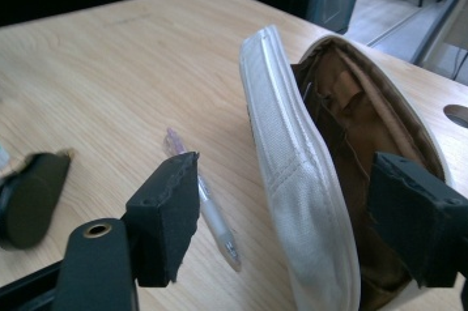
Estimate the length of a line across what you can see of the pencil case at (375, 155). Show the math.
Physical size: about 8.6 cm
Endpoints: (264, 180), (436, 142)
Size in pixels = sqrt((436 - 264)^2 + (180 - 142)^2) = 176 px
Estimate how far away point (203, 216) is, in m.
0.217
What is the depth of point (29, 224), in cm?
18.1
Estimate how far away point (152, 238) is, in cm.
6.8
